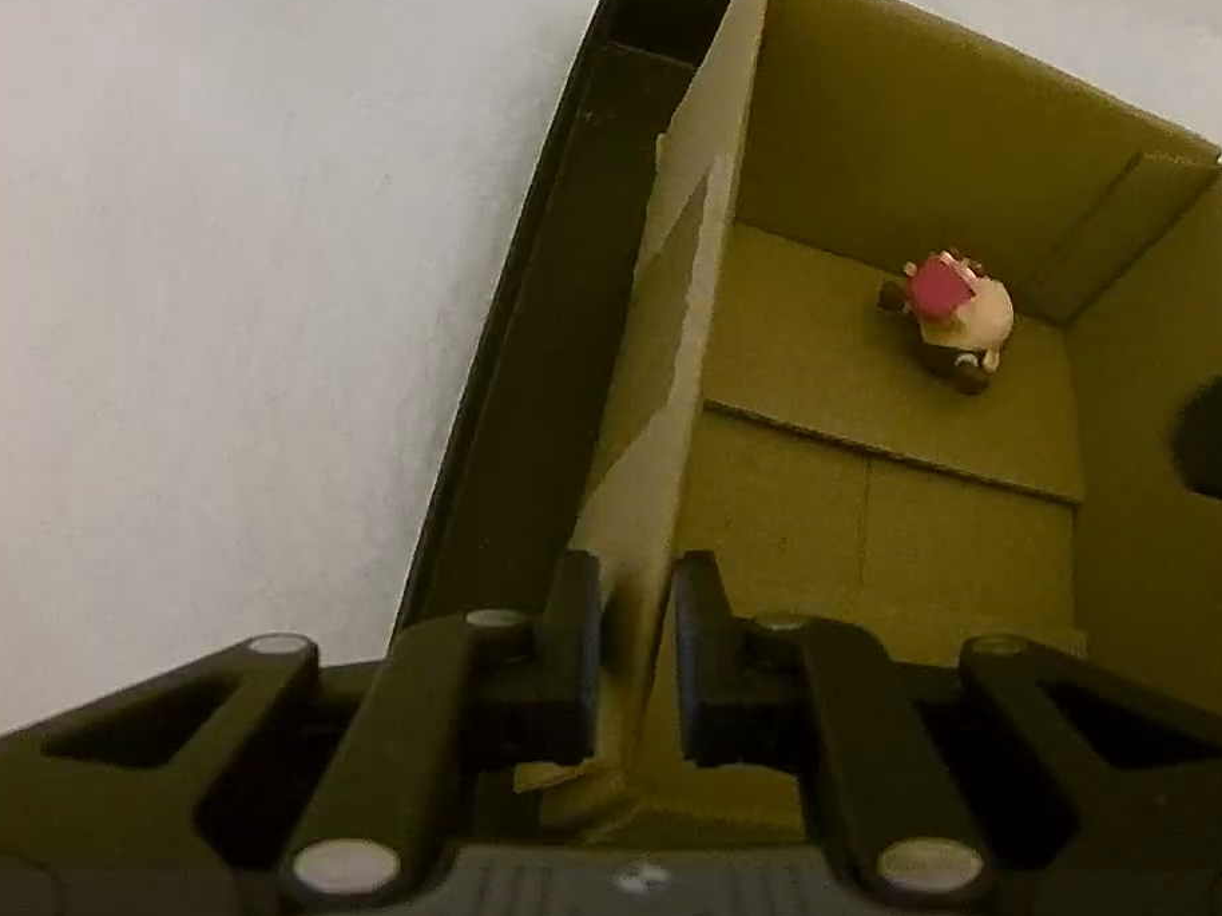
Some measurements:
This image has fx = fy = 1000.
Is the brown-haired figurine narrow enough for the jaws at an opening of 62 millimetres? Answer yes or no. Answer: Yes.
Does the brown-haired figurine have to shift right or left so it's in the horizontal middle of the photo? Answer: left
